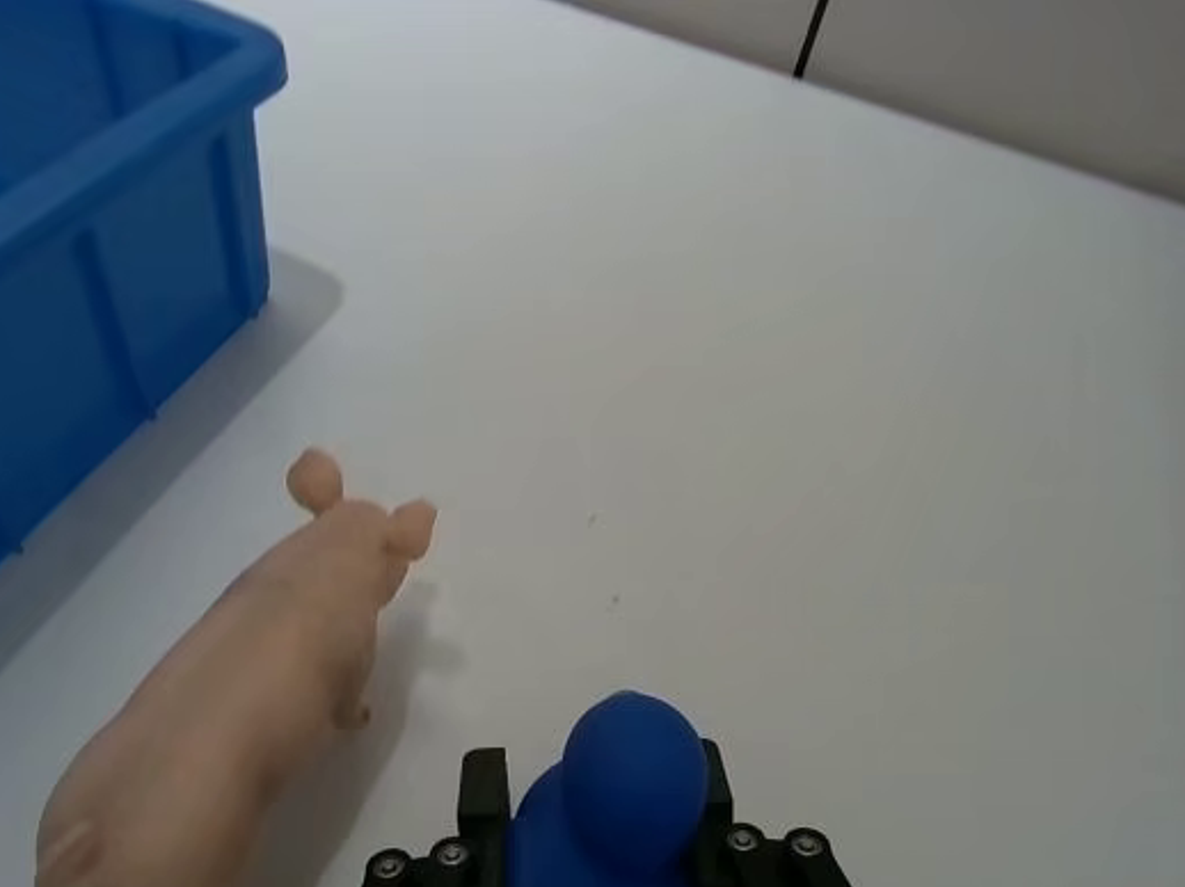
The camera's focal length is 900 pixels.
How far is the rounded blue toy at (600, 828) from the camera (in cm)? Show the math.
Real size ≈ 3.2 cm
Endpoints: (511, 832), (698, 825)
Apparent size = √((698 - 511)² + (832 - 825)²) = 187 px
Distance = focal length × real size / apparent size = 900 × 3.2 / 187 = 15.4 cm
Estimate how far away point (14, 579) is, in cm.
19.8
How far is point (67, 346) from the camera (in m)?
0.19
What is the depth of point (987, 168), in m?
0.39
